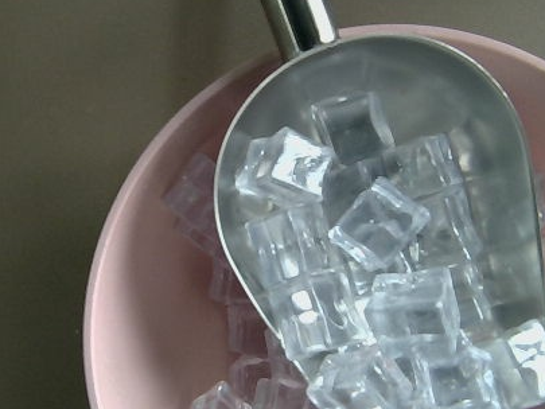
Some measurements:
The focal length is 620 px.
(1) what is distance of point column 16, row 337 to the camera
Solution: I'd say 29.2 cm.
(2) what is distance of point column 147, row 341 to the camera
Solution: I'd say 23.4 cm.
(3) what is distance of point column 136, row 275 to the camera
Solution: I'd say 22.3 cm.
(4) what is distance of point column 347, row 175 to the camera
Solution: I'd say 21.0 cm.
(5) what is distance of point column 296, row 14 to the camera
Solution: I'd say 18.7 cm.
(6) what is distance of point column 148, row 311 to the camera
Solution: I'd say 23.5 cm.
